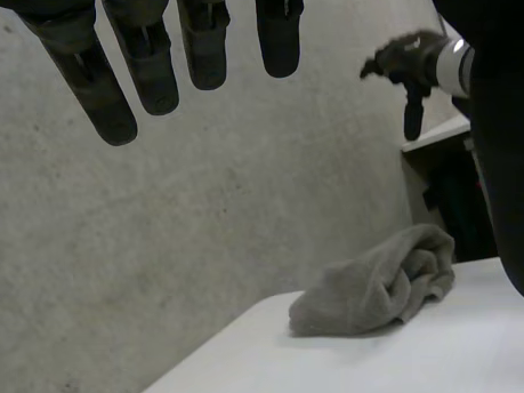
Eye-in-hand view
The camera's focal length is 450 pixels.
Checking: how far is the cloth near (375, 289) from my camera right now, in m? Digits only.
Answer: 0.554
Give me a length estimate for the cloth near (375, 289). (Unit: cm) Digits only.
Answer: 26.6
